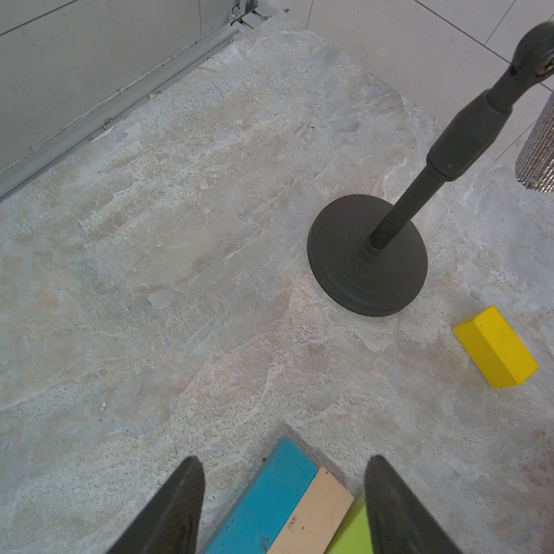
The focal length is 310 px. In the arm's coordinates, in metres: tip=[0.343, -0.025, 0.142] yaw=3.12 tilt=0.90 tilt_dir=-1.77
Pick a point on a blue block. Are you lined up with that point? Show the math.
Blue block: pixel (250, 527)
Where the gripper would land, going straight down: (243, 449)
Offset right in the image ≈ 0.005 m
Offset up in the image ≈ -0.039 m
Image right, in the arm's axes = (cos(yaw), sin(yaw)) = (cos(3.12), sin(3.12)) = (-1.000, 0.022)
Image up, in the arm's axes = (-sin(yaw), cos(yaw)) = (-0.022, -1.000)
Move = offset right * image right + offset up * image up = 0.005 * (-1.000, 0.022) + (-0.039) * (-0.022, -1.000) = (-0.004, 0.039) m
Target = tip + move = (0.343, -0.025) + (-0.004, 0.039) = (0.339, 0.014) m
Distance to move = sqrt((-0.004)^2 + 0.039^2) = 0.039 m
Lined up (within 0.02 m)? 0.039 >= 0.02, so no
